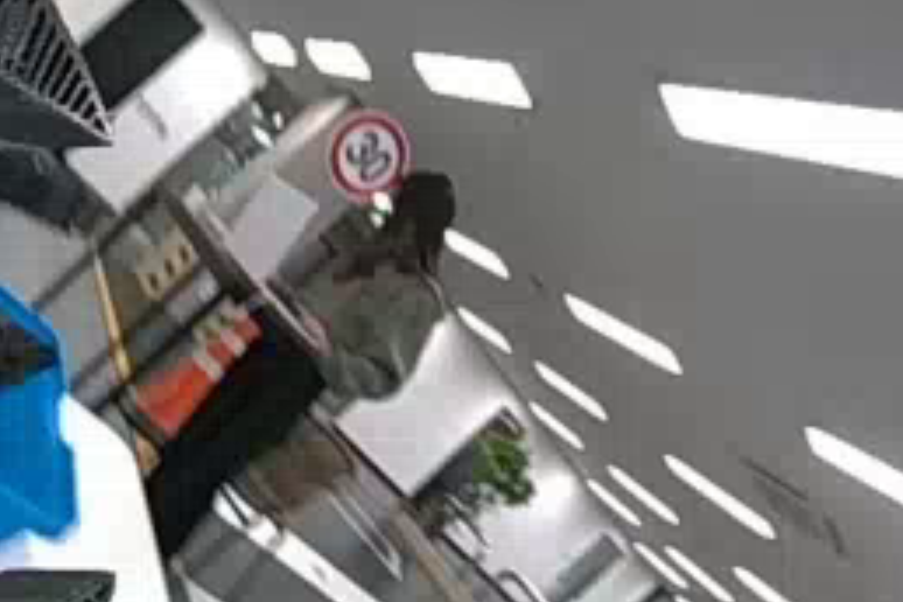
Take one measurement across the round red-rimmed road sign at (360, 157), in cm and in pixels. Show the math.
Real size ≈ 44.3 cm
Endpoints: (330, 173), (405, 135)
Size in the image = √((405 − 330)² + (173 − 135)²) = 84 px
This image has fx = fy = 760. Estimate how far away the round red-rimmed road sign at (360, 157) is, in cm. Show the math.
Distance = focal length × real size ÷ size in the image = 760 × 44.3 ÷ 84 = 400.8 cm
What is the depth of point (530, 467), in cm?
744.6
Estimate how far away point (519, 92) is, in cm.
406.0
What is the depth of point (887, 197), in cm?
262.0
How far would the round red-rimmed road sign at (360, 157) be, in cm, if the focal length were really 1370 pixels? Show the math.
Distance = focal length × real size ÷ size in the image = 1370 × 44.3 ÷ 84 = 722.5 cm
